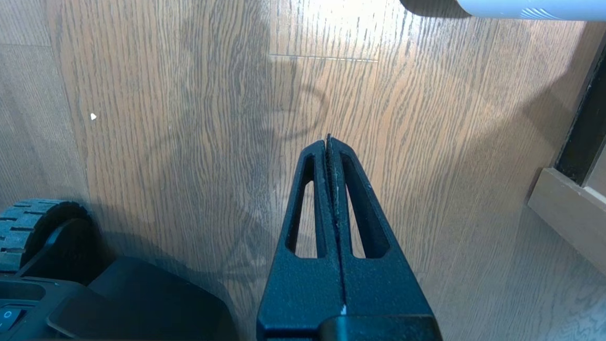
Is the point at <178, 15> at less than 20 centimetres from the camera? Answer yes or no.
No
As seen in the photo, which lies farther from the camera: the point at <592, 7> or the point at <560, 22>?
The point at <560, 22>
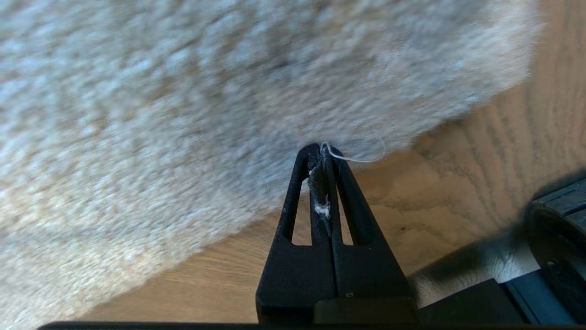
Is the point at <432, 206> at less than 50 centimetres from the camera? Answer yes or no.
Yes
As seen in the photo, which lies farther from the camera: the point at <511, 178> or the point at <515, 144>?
The point at <511, 178>
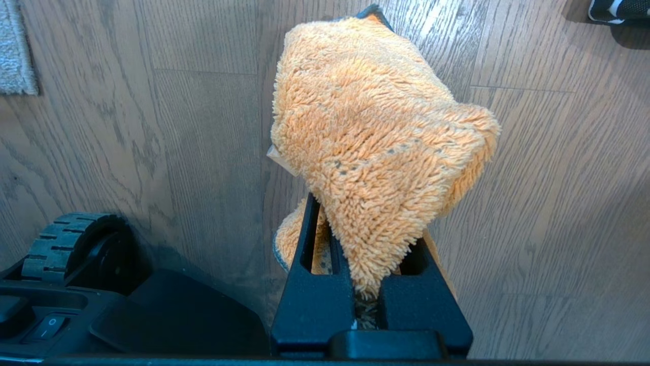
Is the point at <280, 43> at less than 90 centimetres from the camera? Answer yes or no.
Yes
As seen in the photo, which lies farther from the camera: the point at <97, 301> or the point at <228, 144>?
The point at <228, 144>
